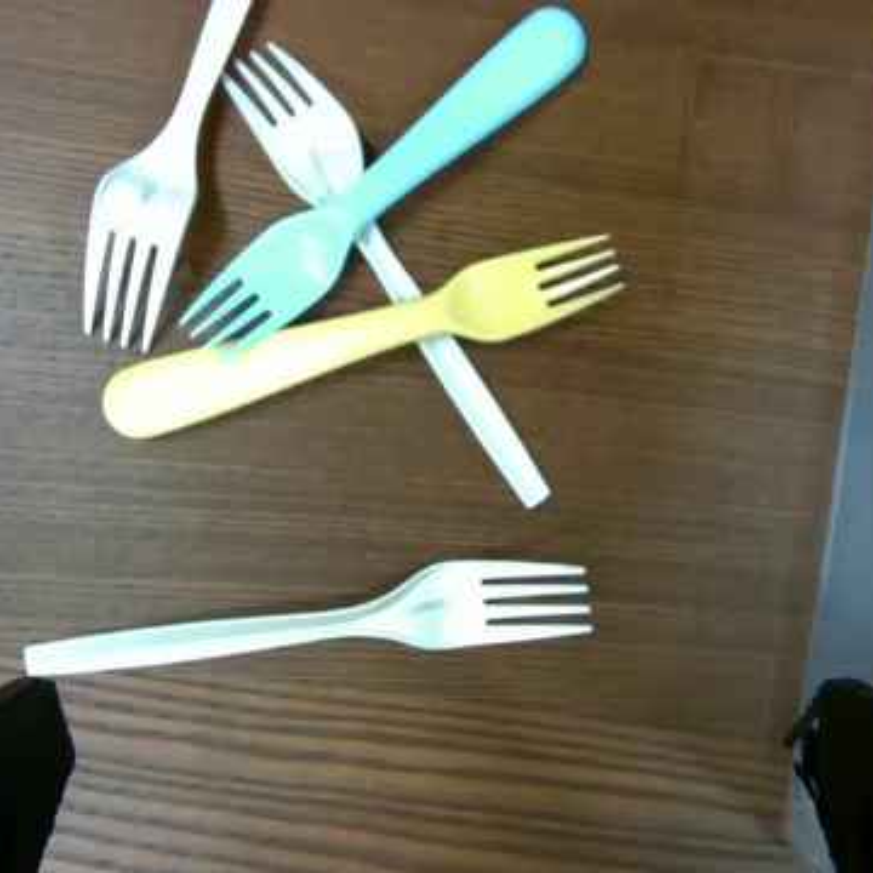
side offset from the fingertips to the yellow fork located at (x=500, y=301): Right by 0.018 m.
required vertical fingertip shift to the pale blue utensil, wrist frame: Up by 0.013 m.
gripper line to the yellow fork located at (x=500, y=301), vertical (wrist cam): Up by 0.003 m.
